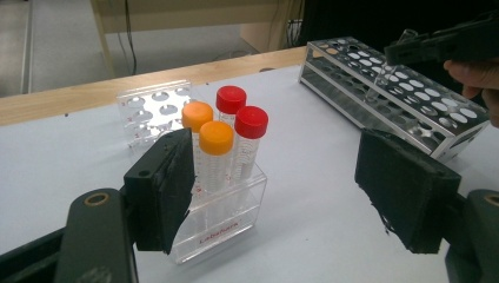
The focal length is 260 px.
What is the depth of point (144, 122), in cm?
23.0
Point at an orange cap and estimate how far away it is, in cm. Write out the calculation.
Position in the image: (215, 132)
Endpoints: (199, 138), (232, 138)
Size in pixels = 232 - 199 = 33 px
Physical size: about 2.0 cm
Depth = focal length * physical size / size in pixels = 260 * 2.0 / 33 = 15.8 cm
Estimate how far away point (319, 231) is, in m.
0.248
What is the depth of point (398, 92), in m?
0.322
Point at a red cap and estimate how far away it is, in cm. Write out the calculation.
Position in the image: (252, 118)
Endpoints: (234, 122), (267, 122)
Size in pixels = 267 - 234 = 33 px
Physical size: about 2.0 cm
Depth = focal length * physical size / size in pixels = 260 * 2.0 / 33 = 15.8 cm
